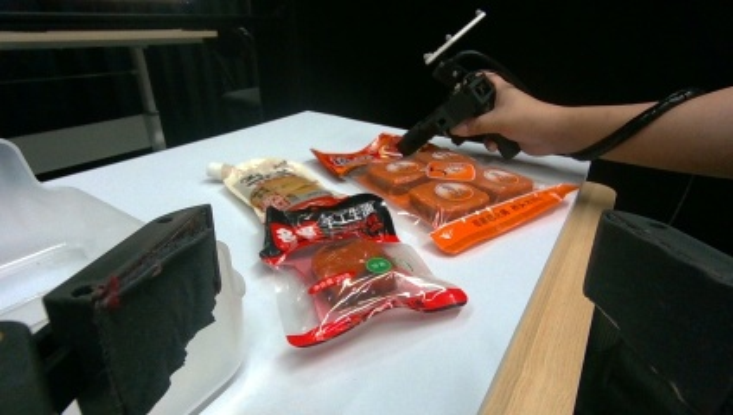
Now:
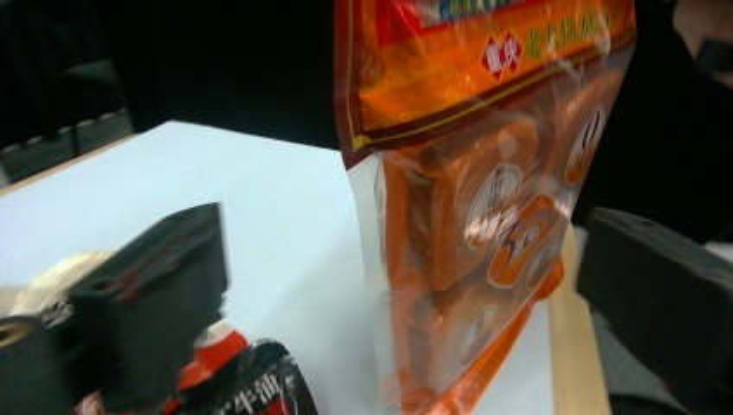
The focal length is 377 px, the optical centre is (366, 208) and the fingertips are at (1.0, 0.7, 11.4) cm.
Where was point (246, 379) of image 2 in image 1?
[355, 204]
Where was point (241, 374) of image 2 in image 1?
[352, 202]
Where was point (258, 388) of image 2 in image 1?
[362, 208]
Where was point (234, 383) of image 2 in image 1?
[348, 204]
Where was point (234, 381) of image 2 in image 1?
[348, 204]
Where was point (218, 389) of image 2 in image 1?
[340, 206]
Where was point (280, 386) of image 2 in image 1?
[375, 209]
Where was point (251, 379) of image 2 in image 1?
[358, 204]
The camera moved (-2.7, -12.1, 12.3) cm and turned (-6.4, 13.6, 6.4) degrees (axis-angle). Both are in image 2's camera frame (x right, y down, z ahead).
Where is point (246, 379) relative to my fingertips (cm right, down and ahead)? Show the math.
Same point in image 1: (355, 204)
Lens distortion: small
Without the rotation = (355, 204) rotated by (6.4, -13.6, -6.4) degrees = (260, 167)
Disparity in y = 167 - 379 = -212 px
Pixels from centre = 167 - 208 = -41 px
Depth = (focal length × move down - pixels from centre × move ahead) / disparity = (377 × (-12.1) - (-41) × 12.3) / (-212) = (-4561.7 - (-504.3)) / (-212) = -4057.4 / (-212) = 19.1 cm
Right of the camera = (x - centre x) × depth / focal length = (246 - 366) × 19.1 / 377 = -6.1 cm
Down from the camera = (y - centre y) × depth / focal length = (379 - 208) × 19.1 / 377 = 8.7 cm
From the fingertips = (right, down, depth) - fingertips = (-6.1, 8.7, 19.1) - (1.0, 0.7, 11.4) = (-7.1, 8.0, 7.7) cm
Is that point where the fingertips would close? no
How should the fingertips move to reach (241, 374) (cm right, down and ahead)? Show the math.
Same point in image 1: (352, 202)
Lens distortion: small
Without the rotation = (352, 202) rotated by (6.4, -13.6, -6.4) degrees = (256, 165)
Disparity in y = 165 - 374 = -209 px
Pixels from centre = 165 - 208 = -43 px
Depth = (focal length × move down - pixels from centre × move ahead) / disparity = (377 × (-12.1) - (-43) × 12.3) / (-209) = (-4561.7 - (-528.9)) / (-209) = -4032.8 / (-209) = 19.3 cm
Right of the camera = (x - centre x) × depth / focal length = (241 - 366) × 19.3 / 377 = -6.4 cm
Down from the camera = (y - centre y) × depth / focal length = (374 - 208) × 19.3 / 377 = 8.5 cm
From the fingertips = (right, down, depth) - fingertips = (-6.4, 8.5, 19.3) - (1.0, 0.7, 11.4) = (-7.4, 7.8, 7.9) cm
Is that point where the fingertips would close? no
